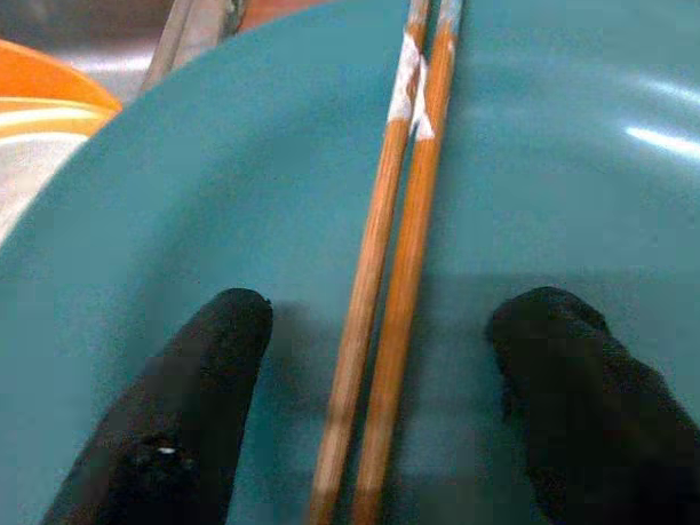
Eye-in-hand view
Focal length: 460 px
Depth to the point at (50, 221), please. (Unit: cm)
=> That's 10.5 cm.
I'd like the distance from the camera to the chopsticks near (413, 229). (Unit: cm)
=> The camera is 10.6 cm from the chopsticks near (413, 229).
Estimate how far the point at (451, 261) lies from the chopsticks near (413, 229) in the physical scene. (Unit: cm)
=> It's about 1.5 cm.
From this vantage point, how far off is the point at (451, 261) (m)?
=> Looks like 0.114 m.
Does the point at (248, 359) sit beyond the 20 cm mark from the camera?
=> nope
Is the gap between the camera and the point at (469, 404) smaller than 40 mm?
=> nope
